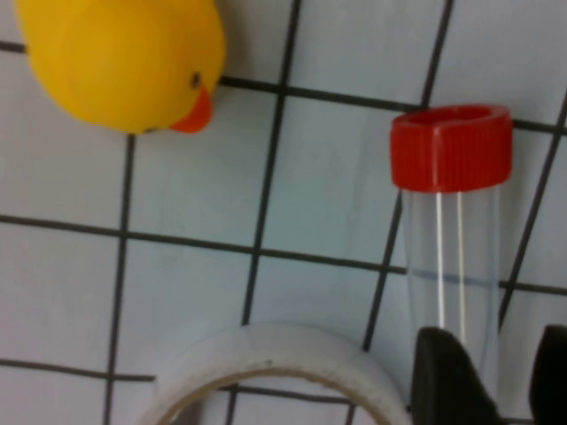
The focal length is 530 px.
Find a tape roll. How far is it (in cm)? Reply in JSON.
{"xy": [257, 350], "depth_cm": 17.1}
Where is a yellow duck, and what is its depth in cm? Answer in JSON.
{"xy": [128, 65], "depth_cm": 12.2}
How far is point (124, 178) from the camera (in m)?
0.174
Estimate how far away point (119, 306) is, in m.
0.188
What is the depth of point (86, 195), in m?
0.174
